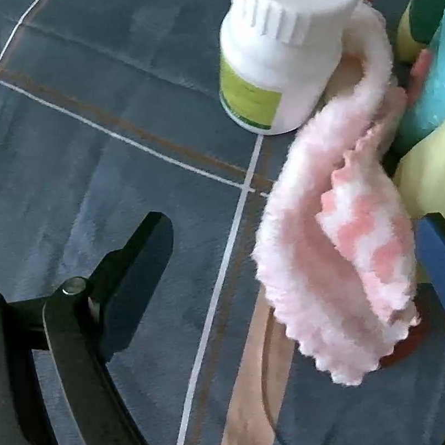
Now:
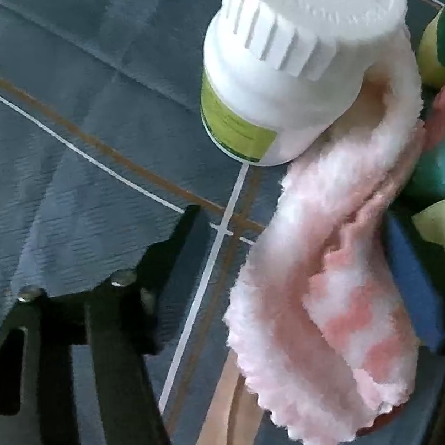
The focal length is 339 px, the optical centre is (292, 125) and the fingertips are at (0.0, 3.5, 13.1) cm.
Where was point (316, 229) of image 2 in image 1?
[320, 164]
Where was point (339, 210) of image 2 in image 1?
[336, 148]
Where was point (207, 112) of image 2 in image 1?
[226, 91]
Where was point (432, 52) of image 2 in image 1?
[407, 32]
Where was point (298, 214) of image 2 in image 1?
[304, 153]
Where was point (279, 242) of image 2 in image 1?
[291, 177]
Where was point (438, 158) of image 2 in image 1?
[416, 110]
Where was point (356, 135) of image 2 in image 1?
[342, 93]
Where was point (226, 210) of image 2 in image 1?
[247, 172]
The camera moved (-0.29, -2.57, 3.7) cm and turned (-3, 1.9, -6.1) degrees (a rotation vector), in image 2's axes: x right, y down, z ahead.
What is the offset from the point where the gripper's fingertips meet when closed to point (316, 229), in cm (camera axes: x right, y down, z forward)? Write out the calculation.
Same point in image 1: (320, 164)
Lens distortion: small
Without the rotation = (320, 164) rotated by (3, -1.9, 6.1) degrees = (305, 148)
Shift in y = 148 - 229 = -81 px
Pixels from centre = 148 - 125 = 23 px
Depth = (focal length · move down - pixels from centre · move ahead) / shift = (339 · (-2.57) - 23 · 3.7) / (-81) = (-871.23 - 85.1) / (-81) = -956.33 / (-81) = 11.8 cm
Right of the camera = (x - centre x) · depth / focal length = (316 - 292) · 11.8 / 339 = 0.8 cm
Down from the camera = (y - centre y) · depth / focal length = (229 - 125) · 11.8 / 339 = 3.6 cm
Offset = (right, down, depth) - fingertips = (0.8, 3.6, 11.8) - (0.0, 3.5, 13.1) = (0.8, 0.1, -1.3) cm
Between the fingers? yes
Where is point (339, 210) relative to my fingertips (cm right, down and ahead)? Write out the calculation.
Same point in image 1: (336, 148)
Lens distortion: small
Without the rotation = (336, 148) rotated by (3, -1.9, 6.1) degrees = (323, 134)
Shift in y = 134 - 210 = -76 px
Pixels from centre = 134 - 125 = 9 px
Depth = (focal length · move down - pixels from centre · move ahead) / shift = (339 · (-2.57) - 9 · 3.7) / (-76) = (-871.23 - 33.3) / (-76) = -904.53 / (-76) = 11.9 cm
Right of the camera = (x - centre x) · depth / focal length = (339 - 292) · 11.9 / 339 = 1.6 cm
Down from the camera = (y - centre y) · depth / focal length = (210 - 125) · 11.9 / 339 = 3.0 cm
Offset = (right, down, depth) - fingertips = (1.6, 3.0, 11.9) - (0.0, 3.5, 13.1) = (1.6, -0.5, -1.2) cm
Between the fingers? yes
